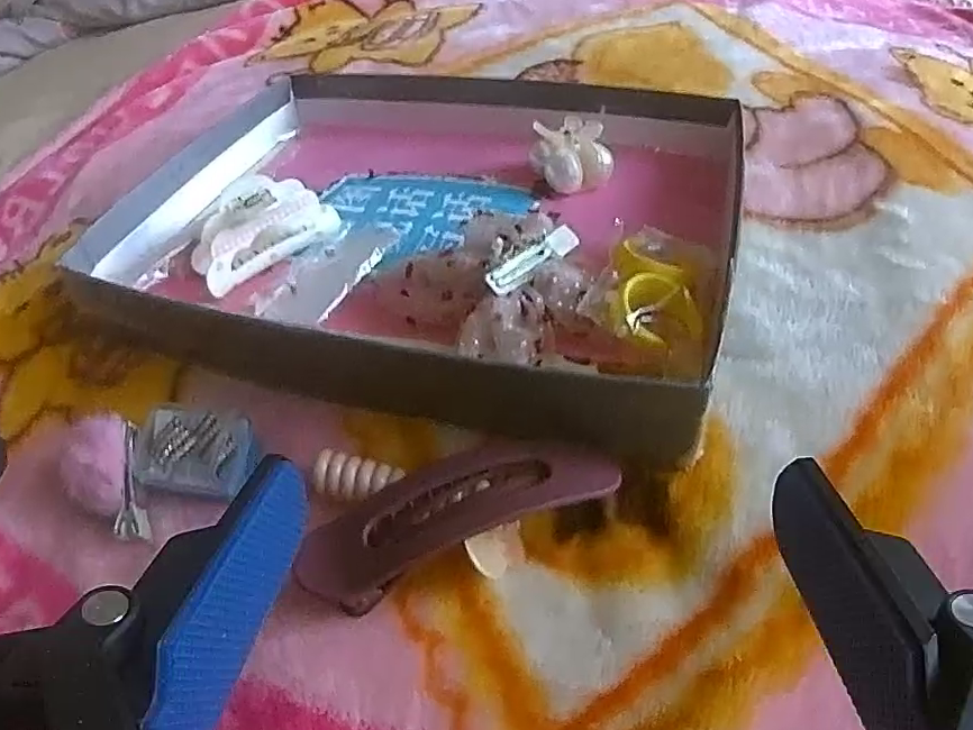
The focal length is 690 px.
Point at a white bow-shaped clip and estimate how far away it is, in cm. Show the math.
Location: (571, 153)
Edges: (532, 162), (607, 148)
Size in the image = sqrt((607 - 532)^2 + (162 - 148)^2) = 76 px
Physical size: about 4.1 cm
Depth = focal length * physical size / size in the image = 690 * 4.1 / 76 = 37.2 cm
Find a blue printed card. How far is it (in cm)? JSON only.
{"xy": [423, 212], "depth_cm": 35.4}
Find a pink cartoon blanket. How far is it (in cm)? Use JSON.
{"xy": [939, 246], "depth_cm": 31.4}
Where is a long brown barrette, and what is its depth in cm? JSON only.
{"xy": [462, 521], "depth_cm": 19.8}
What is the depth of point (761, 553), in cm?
20.7
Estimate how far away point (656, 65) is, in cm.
50.4
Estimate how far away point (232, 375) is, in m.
0.277
